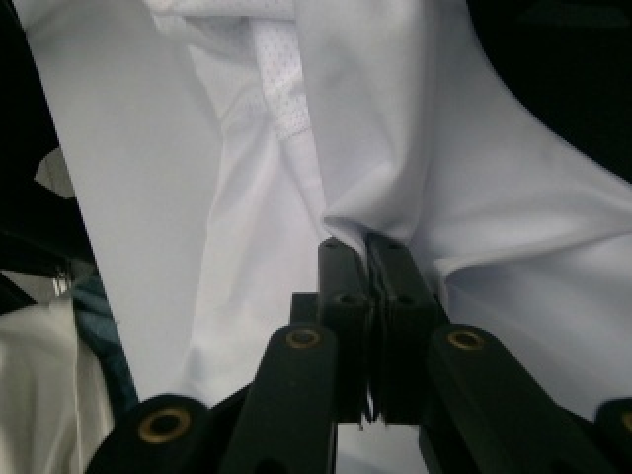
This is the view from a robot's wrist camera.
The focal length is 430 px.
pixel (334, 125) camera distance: 107 mm.
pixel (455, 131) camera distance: 107 mm.
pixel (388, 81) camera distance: 96 mm.
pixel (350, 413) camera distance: 79 mm.
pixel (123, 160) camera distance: 200 mm.
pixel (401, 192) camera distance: 98 mm.
